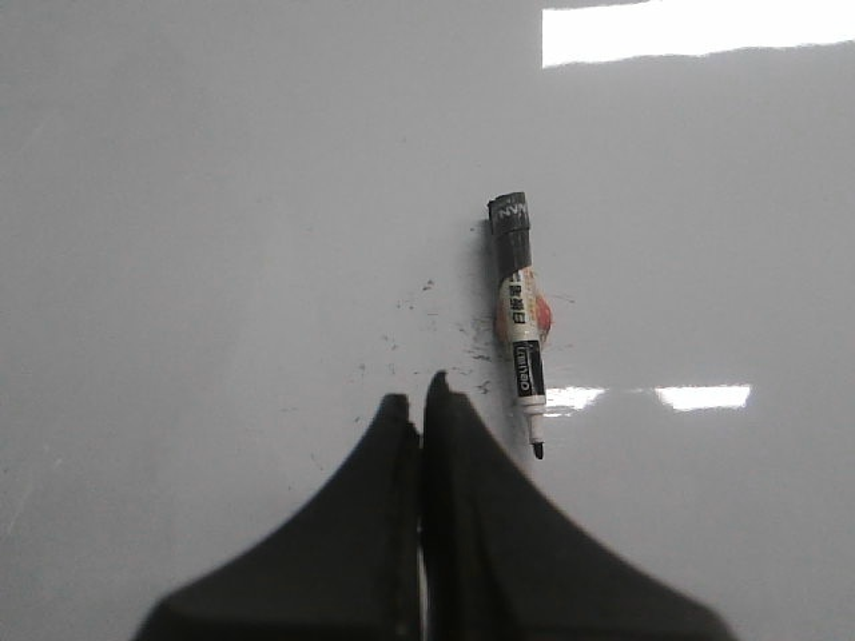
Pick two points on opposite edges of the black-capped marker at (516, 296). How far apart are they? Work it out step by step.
Real size: about 13.6 cm
Endpoints: (503, 195), (537, 457)
Apparent size = sqrt((537 - 503)^2 + (457 - 195)^2) = 264 px
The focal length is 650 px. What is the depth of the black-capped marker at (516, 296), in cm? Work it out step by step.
Distance from the camera = focal length * real size / apparent size = 650 * 13.6 / 264 = 33.5 cm
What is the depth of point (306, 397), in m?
0.357
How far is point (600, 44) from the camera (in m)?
0.395
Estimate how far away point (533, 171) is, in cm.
37.8
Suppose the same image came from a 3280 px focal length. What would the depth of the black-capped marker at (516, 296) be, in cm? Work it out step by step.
Distance from the camera = focal length * real size / apparent size = 3280 * 13.6 / 264 = 169.0 cm
